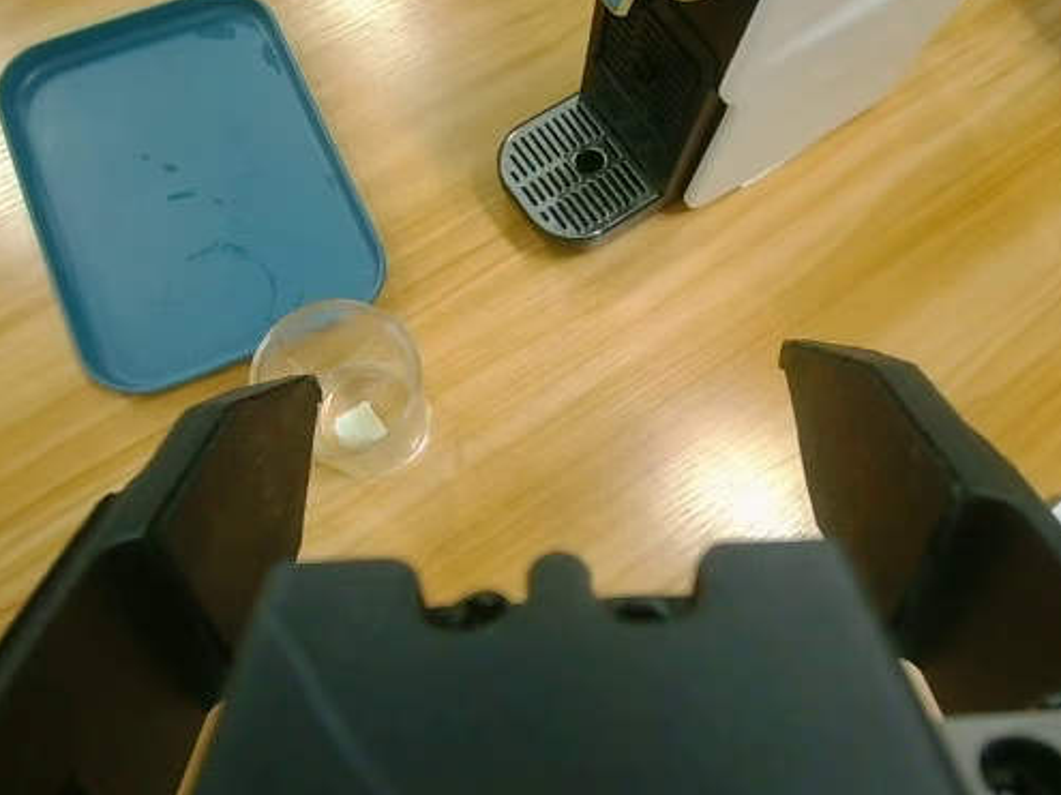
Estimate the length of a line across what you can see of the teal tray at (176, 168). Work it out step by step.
Actual size ≈ 17.2 cm
Edge pixels: (39, 240), (326, 133)
Size in pixels = √((326 − 39)² + (240 − 133)²) = 306 px
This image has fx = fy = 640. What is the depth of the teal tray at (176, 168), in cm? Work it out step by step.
Depth = focal length × actual size ÷ size in pixels = 640 × 17.2 ÷ 306 = 36.0 cm
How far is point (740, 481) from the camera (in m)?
0.37
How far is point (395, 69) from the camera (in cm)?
41.0
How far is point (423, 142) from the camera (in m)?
0.40
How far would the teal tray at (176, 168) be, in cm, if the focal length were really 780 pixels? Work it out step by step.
Depth = focal length × actual size ÷ size in pixels = 780 × 17.2 ÷ 306 = 43.8 cm
